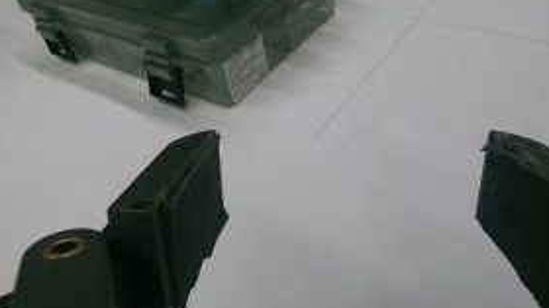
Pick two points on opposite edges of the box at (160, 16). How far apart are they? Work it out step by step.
True size ≈ 20.9 cm
Edge pixels: (19, 1), (311, 32)
Size in pixels = √((311 - 19)² + (32 - 1)²) = 294 px
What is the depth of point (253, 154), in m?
0.22
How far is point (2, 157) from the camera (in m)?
0.24
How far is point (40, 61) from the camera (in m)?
0.32
